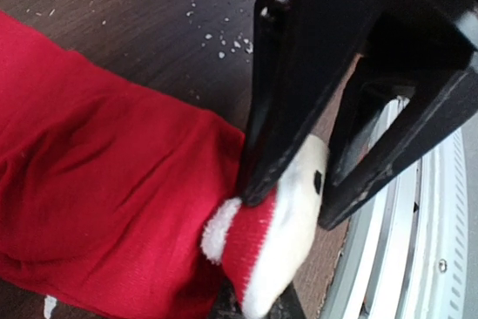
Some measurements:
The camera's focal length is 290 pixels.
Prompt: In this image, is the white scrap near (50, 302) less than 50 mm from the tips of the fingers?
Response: No

